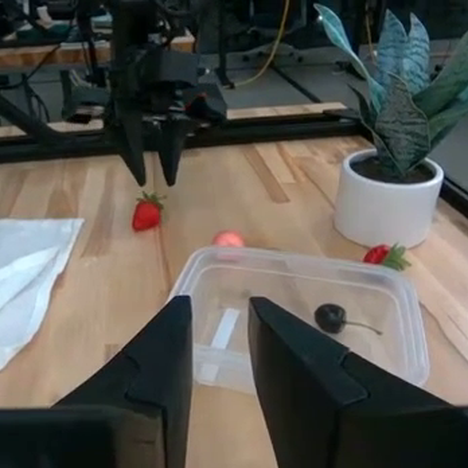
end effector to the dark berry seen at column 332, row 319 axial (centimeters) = 20.6
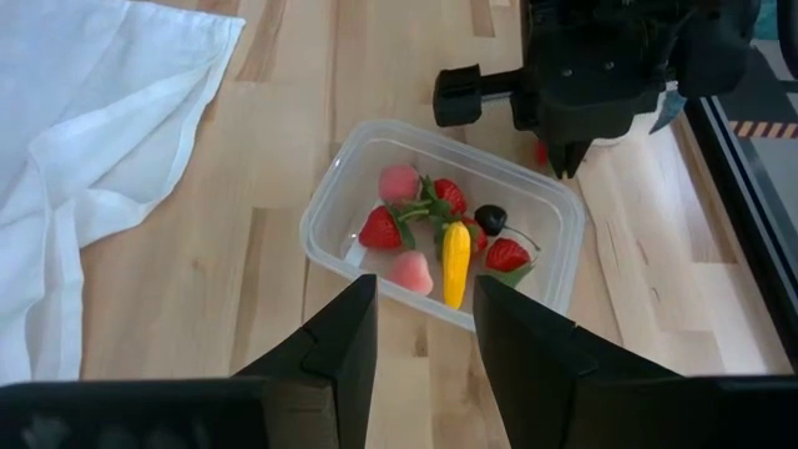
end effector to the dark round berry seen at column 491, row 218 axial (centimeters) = 19.2
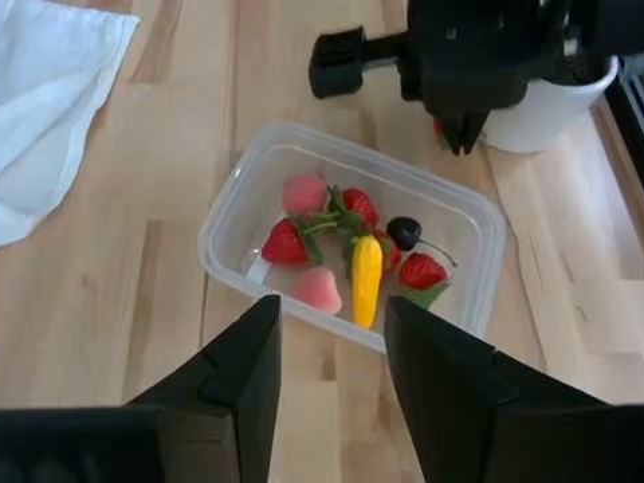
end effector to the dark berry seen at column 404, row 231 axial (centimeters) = 19.3
